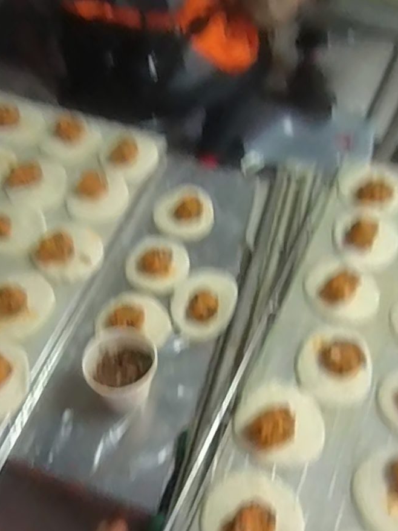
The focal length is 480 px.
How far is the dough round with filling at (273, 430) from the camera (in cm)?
48.3
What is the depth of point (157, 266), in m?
0.632
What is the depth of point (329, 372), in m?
0.502
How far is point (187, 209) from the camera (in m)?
0.678
